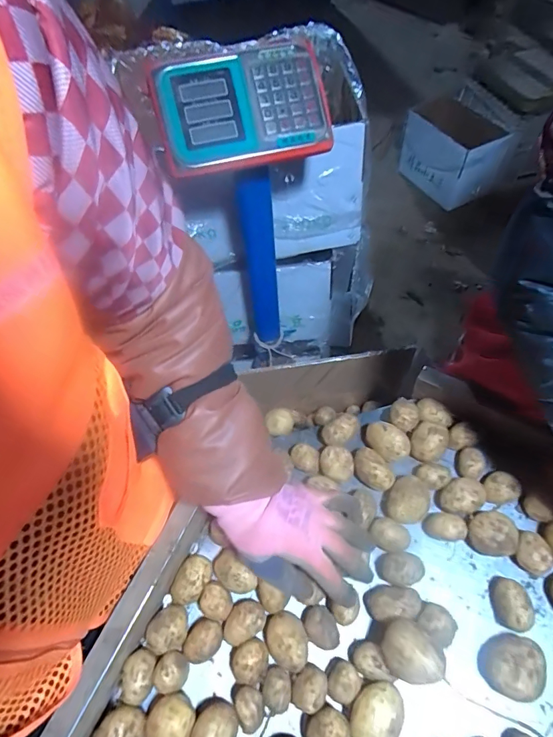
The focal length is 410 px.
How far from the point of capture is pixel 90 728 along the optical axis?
0.38 metres

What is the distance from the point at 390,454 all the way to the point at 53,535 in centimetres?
38.4

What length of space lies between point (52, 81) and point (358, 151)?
72.9 centimetres

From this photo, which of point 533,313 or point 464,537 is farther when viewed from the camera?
point 464,537

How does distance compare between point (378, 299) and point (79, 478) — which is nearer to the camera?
point (79, 478)

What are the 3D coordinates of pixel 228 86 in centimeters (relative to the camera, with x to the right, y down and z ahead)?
(-6.7, -39.2, 57.9)

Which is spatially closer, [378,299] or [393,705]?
[393,705]

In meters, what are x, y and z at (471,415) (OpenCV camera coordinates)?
(0.249, 0.060, 0.528)

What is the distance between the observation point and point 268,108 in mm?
586

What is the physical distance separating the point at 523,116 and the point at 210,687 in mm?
2164

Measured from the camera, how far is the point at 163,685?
1.278 ft

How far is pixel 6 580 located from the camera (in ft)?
0.71

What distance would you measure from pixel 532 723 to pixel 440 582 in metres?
0.13

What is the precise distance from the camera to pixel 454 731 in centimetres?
38.8

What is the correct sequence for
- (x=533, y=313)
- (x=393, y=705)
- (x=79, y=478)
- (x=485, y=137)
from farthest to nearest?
(x=485, y=137), (x=393, y=705), (x=533, y=313), (x=79, y=478)

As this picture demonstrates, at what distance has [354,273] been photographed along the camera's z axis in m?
1.28

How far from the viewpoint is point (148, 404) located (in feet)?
1.27

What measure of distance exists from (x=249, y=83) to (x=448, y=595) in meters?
0.70

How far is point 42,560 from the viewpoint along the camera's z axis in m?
0.24

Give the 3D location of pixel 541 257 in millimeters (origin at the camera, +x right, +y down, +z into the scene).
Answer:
(191, -80, 299)

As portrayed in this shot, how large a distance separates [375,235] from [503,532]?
144.6cm

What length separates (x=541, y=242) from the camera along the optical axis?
299 millimetres

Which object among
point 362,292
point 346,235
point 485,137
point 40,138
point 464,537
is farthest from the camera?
point 485,137
